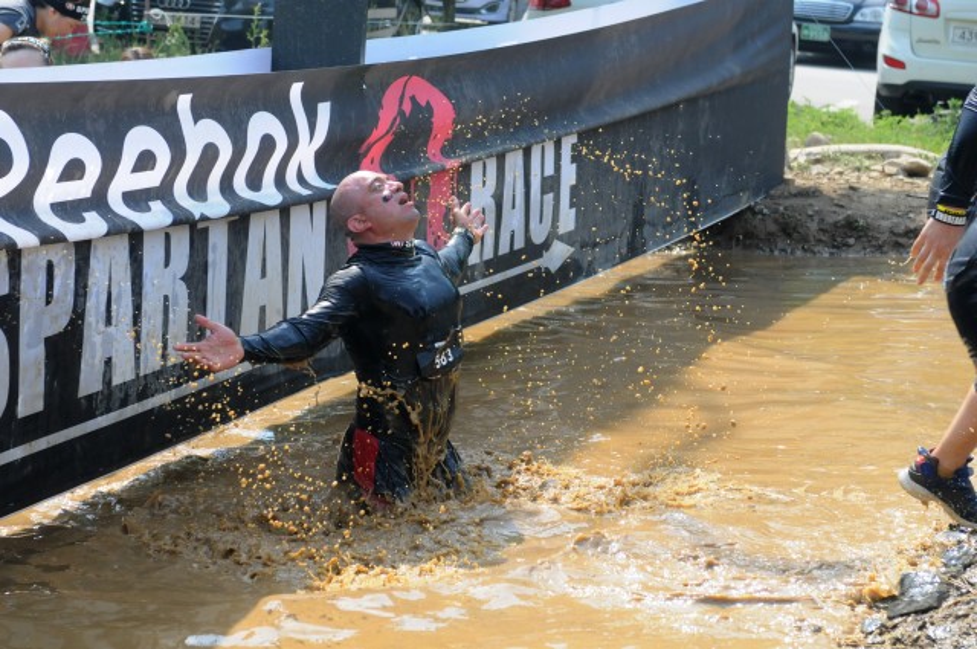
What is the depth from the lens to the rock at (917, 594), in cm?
902.3
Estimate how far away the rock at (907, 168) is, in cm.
2257.8
